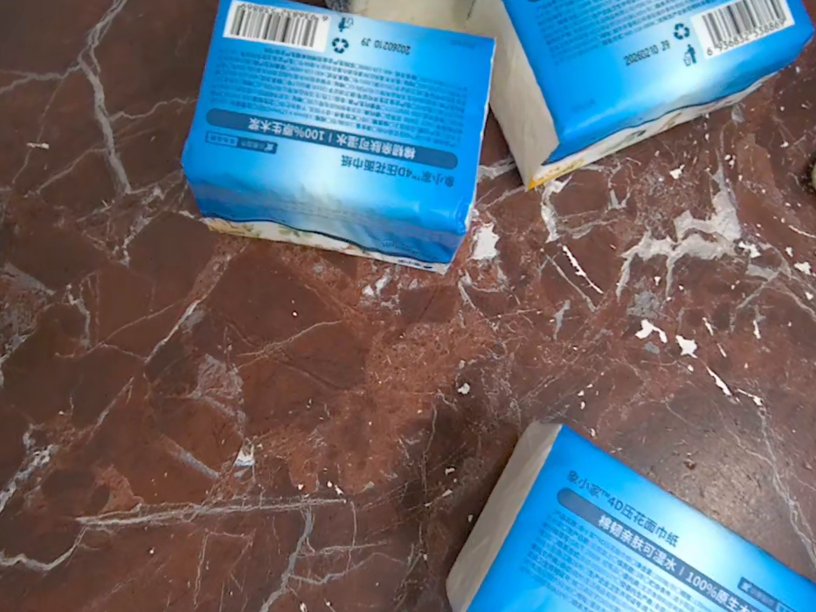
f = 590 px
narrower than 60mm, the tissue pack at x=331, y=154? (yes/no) No
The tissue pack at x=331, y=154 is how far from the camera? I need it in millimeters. About 260mm
